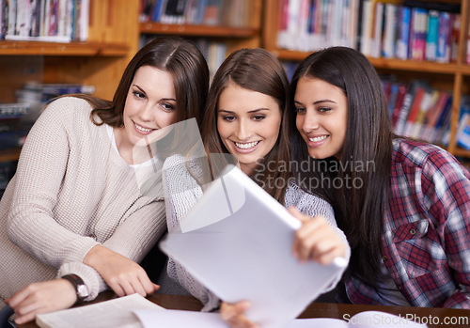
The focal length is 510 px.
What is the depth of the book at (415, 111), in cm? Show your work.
Edges: (422, 87), (405, 135)
Physical size ≈ 28.4 cm
Apparent size = √((422 - 405)² + (135 - 87)²) = 51 px
Distance from the camera = focal length × physical size / apparent size = 510 × 28.4 / 51 = 284.0 cm
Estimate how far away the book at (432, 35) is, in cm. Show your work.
Edges: (434, 10), (430, 60)
Physical size ≈ 27.0 cm
Apparent size = √((434 - 430)² + (60 - 10)²) = 50 px
Distance from the camera = focal length × physical size / apparent size = 510 × 27.0 / 50 = 275.4 cm
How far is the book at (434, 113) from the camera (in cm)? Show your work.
Edges: (444, 92), (423, 139)
Physical size ≈ 28.6 cm
Apparent size = √((444 - 423)² + (139 - 92)²) = 51 px
Distance from the camera = focal length × physical size / apparent size = 510 × 28.6 / 51 = 286.0 cm
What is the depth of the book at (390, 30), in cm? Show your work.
Edges: (391, 4), (388, 57)
Physical size ≈ 29.1 cm
Apparent size = √((391 - 388)² + (57 - 4)²) = 53 px
Distance from the camera = focal length × physical size / apparent size = 510 × 29.1 / 53 = 280.0 cm
